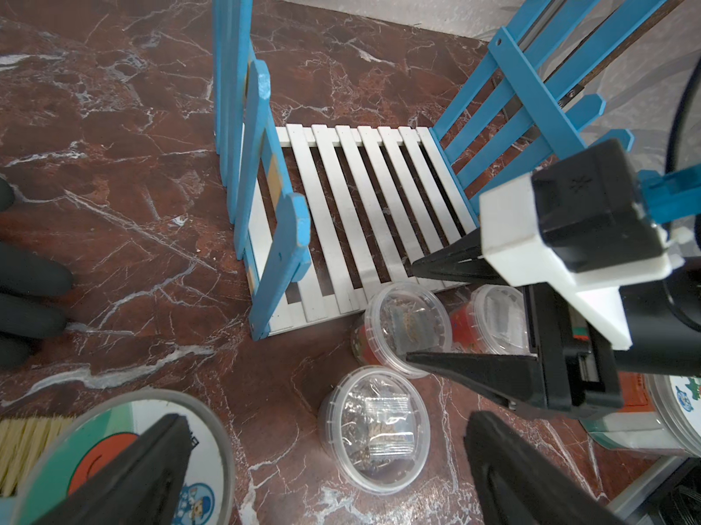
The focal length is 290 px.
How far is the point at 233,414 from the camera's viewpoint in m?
0.216

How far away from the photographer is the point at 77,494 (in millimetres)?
58

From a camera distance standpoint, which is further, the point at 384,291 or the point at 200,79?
the point at 200,79

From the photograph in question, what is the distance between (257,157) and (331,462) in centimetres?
21.5

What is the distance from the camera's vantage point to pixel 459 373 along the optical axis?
0.178 meters

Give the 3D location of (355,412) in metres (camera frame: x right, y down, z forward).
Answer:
(0.002, 0.091, 0.192)

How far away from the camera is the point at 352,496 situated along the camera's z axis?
0.227 meters

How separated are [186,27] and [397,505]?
1.745 feet

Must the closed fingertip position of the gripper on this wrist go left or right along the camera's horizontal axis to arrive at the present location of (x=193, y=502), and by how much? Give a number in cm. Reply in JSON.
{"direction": "left", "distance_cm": 6.2}

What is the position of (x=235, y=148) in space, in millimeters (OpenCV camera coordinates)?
(-81, -75, 200)

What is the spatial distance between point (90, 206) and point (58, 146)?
66mm

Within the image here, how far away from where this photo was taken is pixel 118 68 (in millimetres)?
295

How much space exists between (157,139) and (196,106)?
0.062 meters

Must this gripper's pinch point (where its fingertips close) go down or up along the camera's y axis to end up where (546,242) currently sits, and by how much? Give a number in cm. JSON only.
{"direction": "up", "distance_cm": 5.6}

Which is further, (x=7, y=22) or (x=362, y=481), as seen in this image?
(x=7, y=22)

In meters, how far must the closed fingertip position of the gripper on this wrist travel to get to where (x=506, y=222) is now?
0.093

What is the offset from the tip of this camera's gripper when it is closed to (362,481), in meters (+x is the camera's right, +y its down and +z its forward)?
(0.014, 0.071, 0.080)

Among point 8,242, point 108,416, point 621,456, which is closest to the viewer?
point 108,416

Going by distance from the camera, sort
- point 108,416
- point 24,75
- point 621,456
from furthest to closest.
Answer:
1. point 621,456
2. point 24,75
3. point 108,416

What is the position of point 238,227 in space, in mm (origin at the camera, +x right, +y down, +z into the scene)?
(-91, -26, 232)

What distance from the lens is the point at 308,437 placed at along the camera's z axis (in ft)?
0.755

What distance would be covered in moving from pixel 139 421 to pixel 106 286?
0.450ft

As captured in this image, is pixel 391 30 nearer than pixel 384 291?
No

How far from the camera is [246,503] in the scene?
19.9 cm

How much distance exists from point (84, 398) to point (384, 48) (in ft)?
1.911

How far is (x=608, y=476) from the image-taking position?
1.064ft

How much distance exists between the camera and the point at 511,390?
0.516 feet
